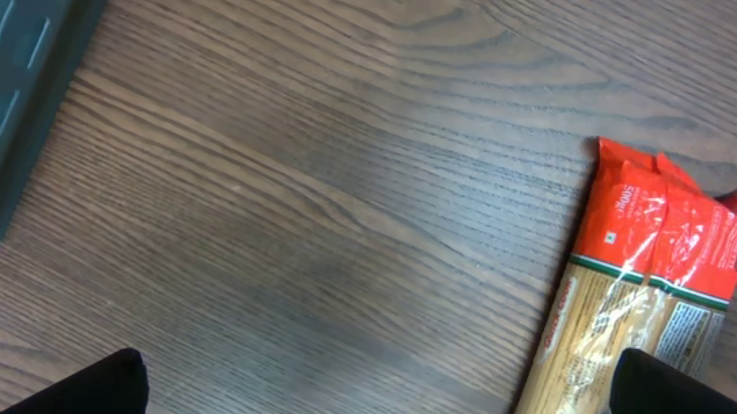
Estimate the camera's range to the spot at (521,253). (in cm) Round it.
25 cm

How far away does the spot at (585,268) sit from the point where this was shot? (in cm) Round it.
22 cm

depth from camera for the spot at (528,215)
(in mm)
253 mm

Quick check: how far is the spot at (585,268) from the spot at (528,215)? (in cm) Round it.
4 cm

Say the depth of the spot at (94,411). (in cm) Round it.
8 cm

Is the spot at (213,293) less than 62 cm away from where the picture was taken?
Yep

